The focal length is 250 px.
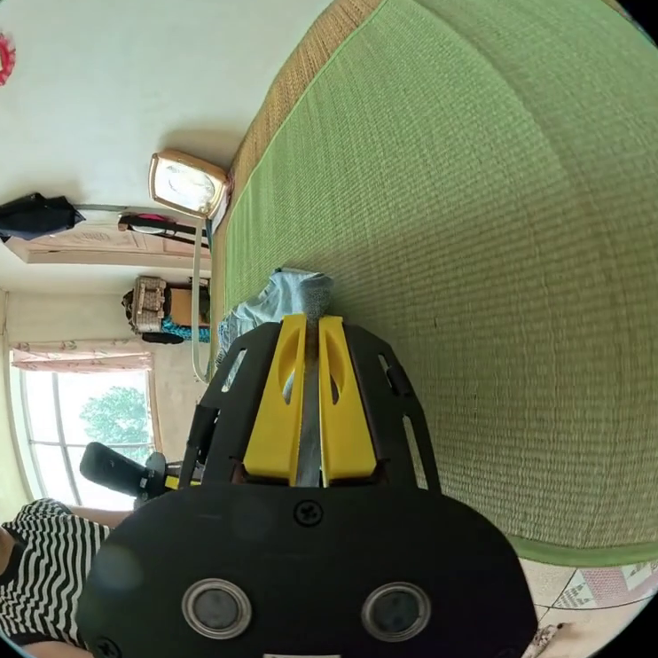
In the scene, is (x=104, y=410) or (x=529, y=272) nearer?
(x=529, y=272)

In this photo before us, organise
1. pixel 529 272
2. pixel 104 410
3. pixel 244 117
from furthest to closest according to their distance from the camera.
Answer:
pixel 104 410, pixel 244 117, pixel 529 272

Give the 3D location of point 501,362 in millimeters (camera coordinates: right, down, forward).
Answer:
(111, 22, 139)

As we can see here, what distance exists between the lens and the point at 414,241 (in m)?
0.195

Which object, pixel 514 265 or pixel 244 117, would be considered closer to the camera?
pixel 514 265

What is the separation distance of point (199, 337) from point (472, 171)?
2.308 metres

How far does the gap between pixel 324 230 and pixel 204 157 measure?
0.723 metres

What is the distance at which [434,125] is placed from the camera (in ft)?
0.541

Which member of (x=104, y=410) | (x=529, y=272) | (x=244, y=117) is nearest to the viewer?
(x=529, y=272)

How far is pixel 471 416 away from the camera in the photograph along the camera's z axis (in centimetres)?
15.4

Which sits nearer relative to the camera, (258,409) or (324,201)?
(258,409)

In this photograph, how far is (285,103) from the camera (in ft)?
1.280

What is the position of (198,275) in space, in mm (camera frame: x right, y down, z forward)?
(-526, -215, 909)

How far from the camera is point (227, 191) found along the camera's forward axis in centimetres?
70.6

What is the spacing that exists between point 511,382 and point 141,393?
2.918m

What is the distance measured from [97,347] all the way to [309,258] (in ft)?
8.527

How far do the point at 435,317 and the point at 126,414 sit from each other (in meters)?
3.007

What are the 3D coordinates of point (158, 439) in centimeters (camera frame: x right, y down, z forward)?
(-175.4, 116.8, 208.7)

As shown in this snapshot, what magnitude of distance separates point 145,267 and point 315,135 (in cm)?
174.6

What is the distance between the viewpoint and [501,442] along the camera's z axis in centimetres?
13.3

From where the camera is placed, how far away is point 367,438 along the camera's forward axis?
69mm

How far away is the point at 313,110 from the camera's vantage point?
12.34 inches

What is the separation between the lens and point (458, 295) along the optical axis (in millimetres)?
165
